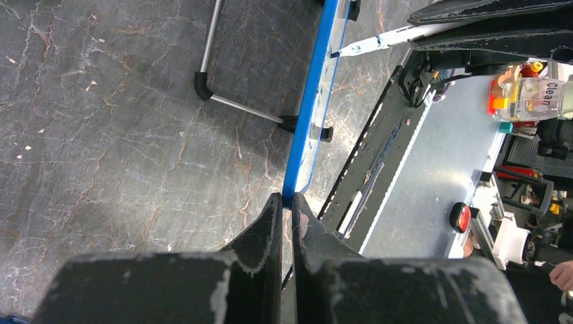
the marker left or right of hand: Right
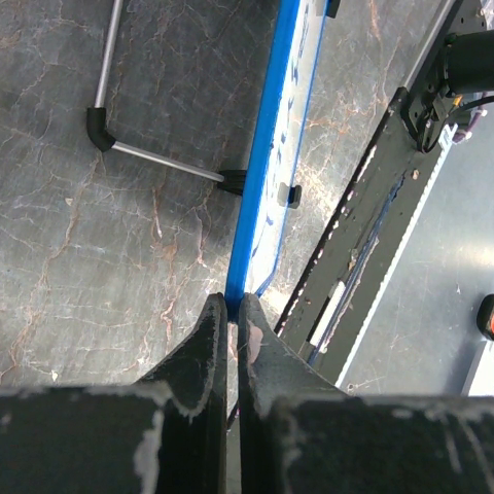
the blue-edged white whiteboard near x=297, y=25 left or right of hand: Right
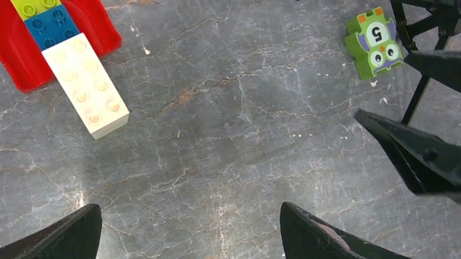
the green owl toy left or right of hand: Right
